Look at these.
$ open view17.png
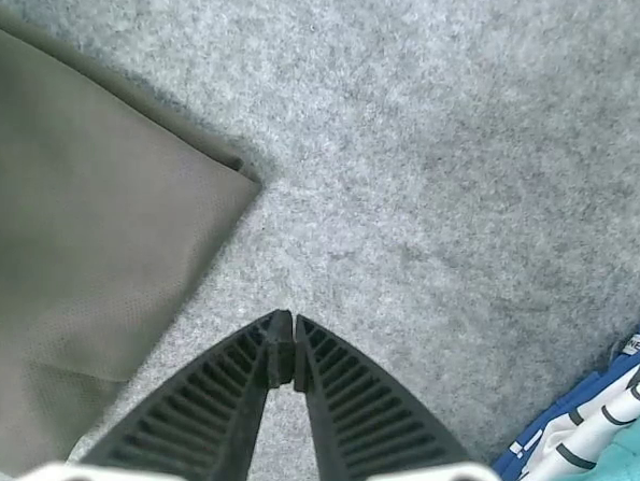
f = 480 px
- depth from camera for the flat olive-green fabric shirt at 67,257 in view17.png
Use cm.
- 20.8 cm
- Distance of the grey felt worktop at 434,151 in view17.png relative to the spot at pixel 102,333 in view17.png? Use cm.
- 16.4 cm
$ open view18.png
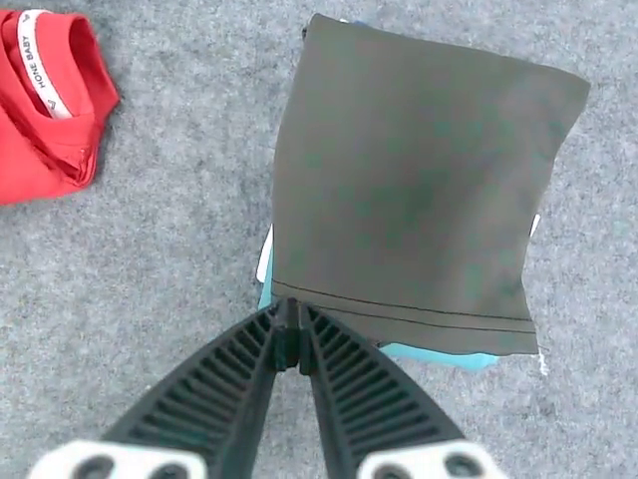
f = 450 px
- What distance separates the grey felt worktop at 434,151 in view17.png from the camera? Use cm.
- 20.0 cm
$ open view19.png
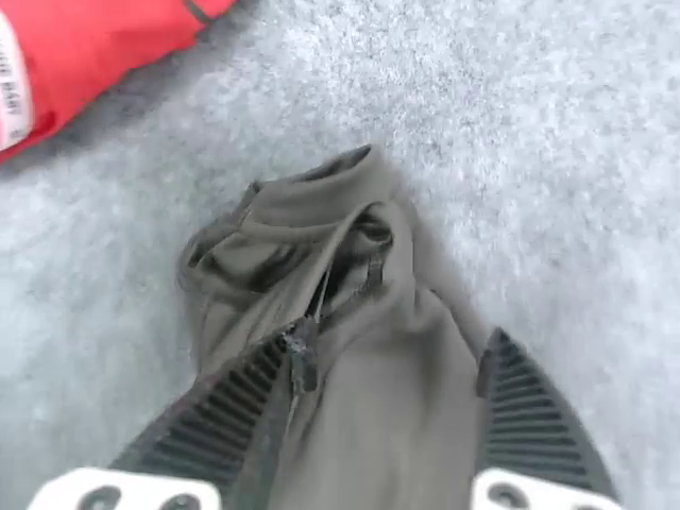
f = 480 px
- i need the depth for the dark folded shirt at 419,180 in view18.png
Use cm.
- 24.1 cm
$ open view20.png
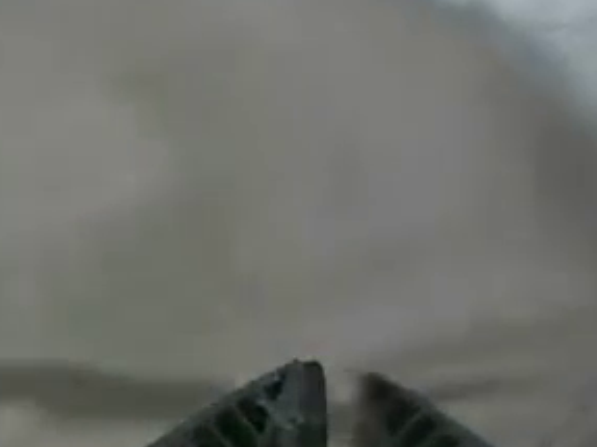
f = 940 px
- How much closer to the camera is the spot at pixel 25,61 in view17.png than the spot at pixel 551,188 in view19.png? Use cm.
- 3.5 cm
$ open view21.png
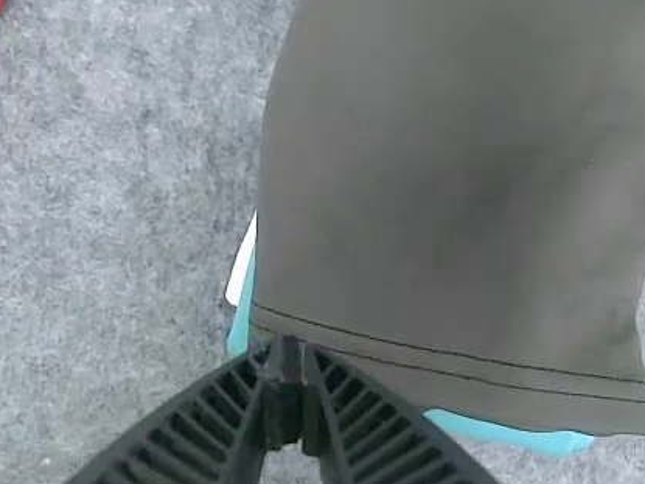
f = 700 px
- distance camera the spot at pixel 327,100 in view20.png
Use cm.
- 20.1 cm
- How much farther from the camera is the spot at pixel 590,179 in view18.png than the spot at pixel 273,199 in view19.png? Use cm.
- 16.0 cm
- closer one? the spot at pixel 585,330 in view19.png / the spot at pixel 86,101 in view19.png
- the spot at pixel 86,101 in view19.png
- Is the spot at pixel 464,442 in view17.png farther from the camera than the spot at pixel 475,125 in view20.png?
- yes
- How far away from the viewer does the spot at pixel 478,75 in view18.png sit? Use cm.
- 24.5 cm
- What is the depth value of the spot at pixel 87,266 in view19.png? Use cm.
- 20.0 cm
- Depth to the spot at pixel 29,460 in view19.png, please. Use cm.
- 20.6 cm
